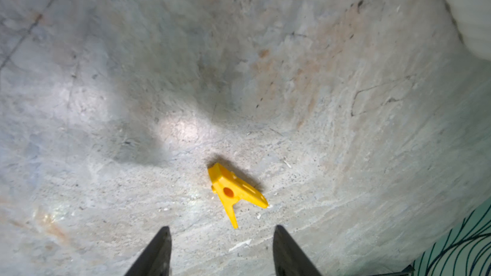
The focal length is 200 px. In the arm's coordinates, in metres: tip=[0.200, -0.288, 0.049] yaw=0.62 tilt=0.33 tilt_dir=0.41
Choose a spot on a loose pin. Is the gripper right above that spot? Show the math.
Loose pin: at (233, 193)
Going straight down, the gripper lands at: (201, 170)
Gap right in the image ≈ 0.018 m
Gap up in the image ≈ -0.016 m
Image right, in the arm's axes = (cos(yaw), sin(yaw)) = (cos(0.62), sin(0.62)) = (0.814, 0.581)
Image up, in the arm's axes = (-sin(yaw), cos(yaw)) = (-0.581, 0.814)
Move = gap right × image right + gap up × image up = 0.018 × (0.814, 0.581) + (-0.016) × (-0.581, 0.814) = (0.024, -0.003) m
Target = tip + move = (0.200, -0.288) + (0.024, -0.003) = (0.224, -0.291) m
Length of the move = √(0.024² + (-0.003)²) = 0.024 m
Lined up (within 0.02 m)? 0.024 ≥ 0.02, so no
